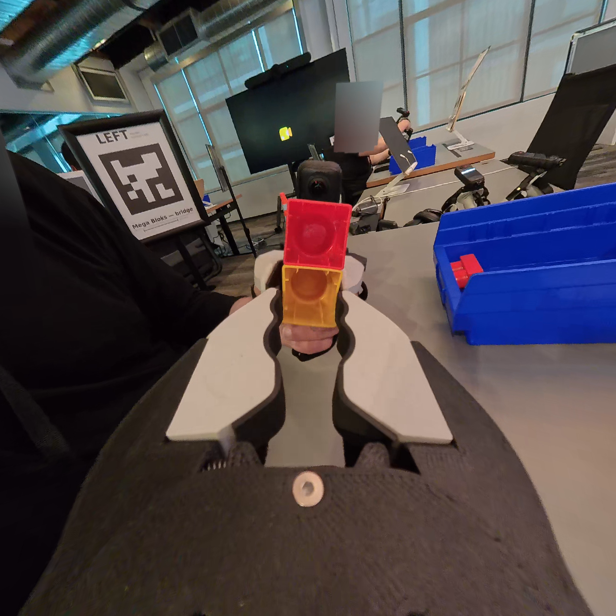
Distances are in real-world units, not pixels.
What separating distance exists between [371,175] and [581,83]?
1247 mm

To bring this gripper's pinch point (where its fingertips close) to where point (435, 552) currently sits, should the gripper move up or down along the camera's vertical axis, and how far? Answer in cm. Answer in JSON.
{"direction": "down", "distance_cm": 4.8}

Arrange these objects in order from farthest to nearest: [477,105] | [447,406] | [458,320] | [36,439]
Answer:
1. [477,105]
2. [458,320]
3. [36,439]
4. [447,406]

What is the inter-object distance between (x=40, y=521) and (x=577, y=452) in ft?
1.349

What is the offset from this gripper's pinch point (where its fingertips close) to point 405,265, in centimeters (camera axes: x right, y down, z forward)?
(19.5, -7.9, 37.4)

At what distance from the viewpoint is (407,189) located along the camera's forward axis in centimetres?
146.1

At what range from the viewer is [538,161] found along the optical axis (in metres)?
0.719

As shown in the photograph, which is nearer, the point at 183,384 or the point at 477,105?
the point at 183,384

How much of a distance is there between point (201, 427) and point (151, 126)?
2.978ft

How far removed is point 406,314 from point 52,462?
1.346ft

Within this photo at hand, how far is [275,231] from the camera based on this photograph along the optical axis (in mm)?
4170

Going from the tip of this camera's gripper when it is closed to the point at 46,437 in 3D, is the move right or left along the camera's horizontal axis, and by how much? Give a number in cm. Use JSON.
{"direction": "left", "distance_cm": 20.1}

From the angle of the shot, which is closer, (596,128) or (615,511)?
(615,511)

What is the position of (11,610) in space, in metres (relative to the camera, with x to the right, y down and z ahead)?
(-0.216, 0.221, 0.189)

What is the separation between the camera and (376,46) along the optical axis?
3.777 meters

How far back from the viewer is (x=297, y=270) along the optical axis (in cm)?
13.3

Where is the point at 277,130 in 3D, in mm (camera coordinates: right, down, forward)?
(-428, -2455, 3572)

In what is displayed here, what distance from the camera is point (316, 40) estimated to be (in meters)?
3.769

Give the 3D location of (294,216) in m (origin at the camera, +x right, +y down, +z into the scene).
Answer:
(-0.007, -0.046, 0.129)

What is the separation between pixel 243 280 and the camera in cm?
287.1

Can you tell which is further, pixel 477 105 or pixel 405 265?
pixel 477 105

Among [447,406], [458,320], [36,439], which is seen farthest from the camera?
[458,320]

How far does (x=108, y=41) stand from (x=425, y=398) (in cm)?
615.0

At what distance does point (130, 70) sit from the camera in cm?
433.9

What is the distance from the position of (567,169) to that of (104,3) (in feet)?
14.231

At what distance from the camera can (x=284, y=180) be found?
4.855 m

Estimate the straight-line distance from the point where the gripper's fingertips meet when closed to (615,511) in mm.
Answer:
238
